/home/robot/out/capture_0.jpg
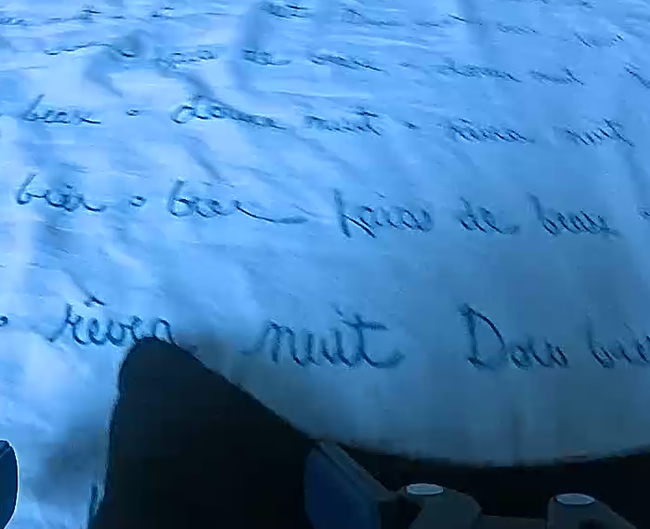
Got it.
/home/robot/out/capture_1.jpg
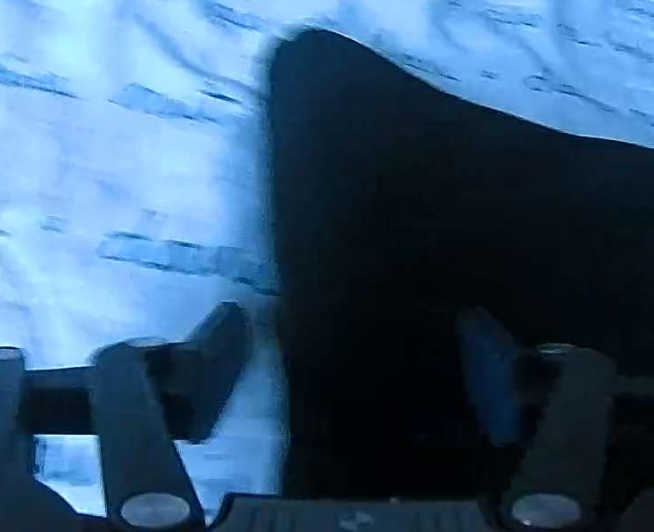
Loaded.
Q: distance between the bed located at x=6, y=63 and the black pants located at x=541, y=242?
approximately 20.4 cm
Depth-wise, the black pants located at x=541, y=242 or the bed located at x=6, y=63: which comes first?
the black pants
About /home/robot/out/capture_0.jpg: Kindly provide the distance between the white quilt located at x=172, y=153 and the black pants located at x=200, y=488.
approximately 16.0 cm
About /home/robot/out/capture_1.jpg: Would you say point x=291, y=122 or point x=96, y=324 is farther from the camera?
point x=291, y=122
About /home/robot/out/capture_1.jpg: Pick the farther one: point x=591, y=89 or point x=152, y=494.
point x=591, y=89
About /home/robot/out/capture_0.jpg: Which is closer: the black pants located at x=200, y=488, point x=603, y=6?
the black pants located at x=200, y=488
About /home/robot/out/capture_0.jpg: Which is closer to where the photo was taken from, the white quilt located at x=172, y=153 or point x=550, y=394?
point x=550, y=394
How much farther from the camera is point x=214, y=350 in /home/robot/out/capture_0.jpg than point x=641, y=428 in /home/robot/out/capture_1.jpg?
11.6 cm
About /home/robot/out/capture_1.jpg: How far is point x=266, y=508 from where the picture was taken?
approximately 6.6 cm
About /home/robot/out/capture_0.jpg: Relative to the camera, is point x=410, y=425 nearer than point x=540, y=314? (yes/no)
yes
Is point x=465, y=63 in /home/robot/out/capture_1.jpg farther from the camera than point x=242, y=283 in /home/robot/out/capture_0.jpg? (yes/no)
yes
